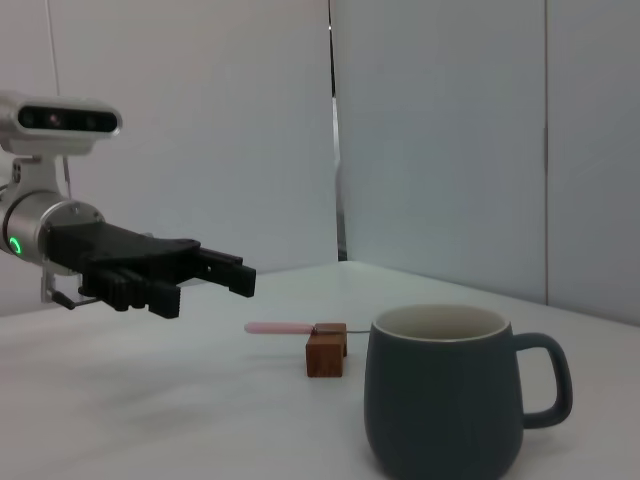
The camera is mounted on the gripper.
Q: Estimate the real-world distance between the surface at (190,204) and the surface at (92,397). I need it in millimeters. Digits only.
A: 455
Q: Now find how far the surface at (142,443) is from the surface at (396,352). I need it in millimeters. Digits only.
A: 197
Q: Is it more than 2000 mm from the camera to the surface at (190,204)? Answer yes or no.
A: no
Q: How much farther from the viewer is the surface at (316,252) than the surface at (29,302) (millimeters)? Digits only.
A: 196
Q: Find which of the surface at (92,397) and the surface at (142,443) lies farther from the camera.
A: surface at (92,397)
